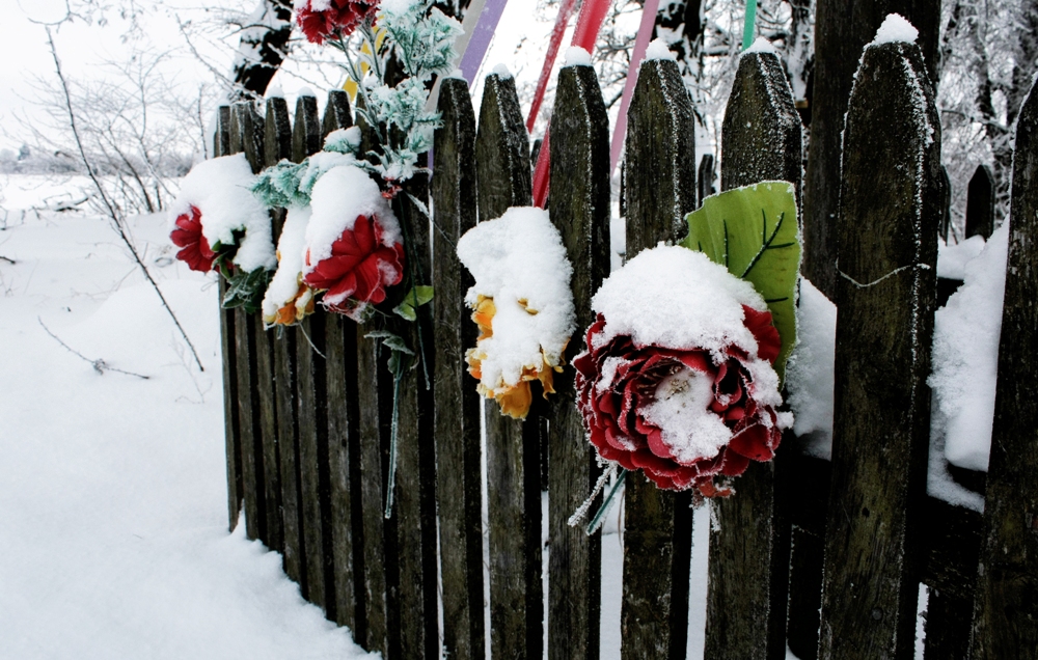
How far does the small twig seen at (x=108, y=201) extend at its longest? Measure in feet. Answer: Around 3.2ft
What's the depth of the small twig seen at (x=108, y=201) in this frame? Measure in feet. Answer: Around 7.0ft
